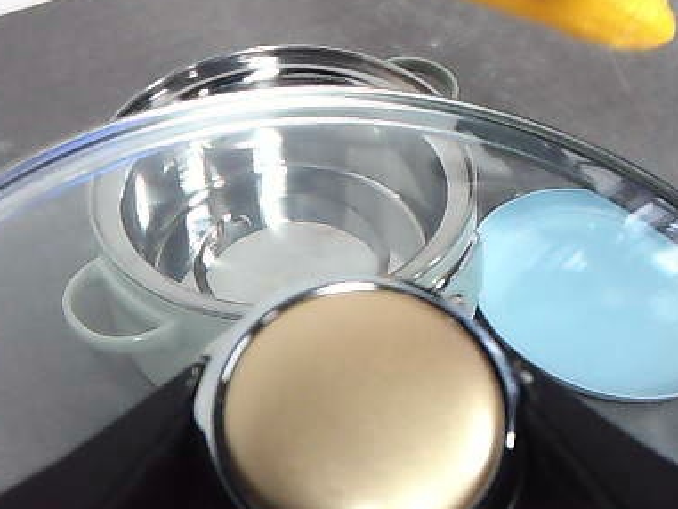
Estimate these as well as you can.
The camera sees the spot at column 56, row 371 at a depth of 0.50 meters.
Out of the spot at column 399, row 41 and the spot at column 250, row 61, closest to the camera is the spot at column 250, row 61.
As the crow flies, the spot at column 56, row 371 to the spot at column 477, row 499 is 0.45 meters.
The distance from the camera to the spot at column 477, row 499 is 0.09 meters.
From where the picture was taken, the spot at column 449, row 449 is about 0.10 meters away.
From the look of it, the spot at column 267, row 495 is 0.09 meters from the camera.
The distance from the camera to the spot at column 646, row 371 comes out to 0.51 meters.
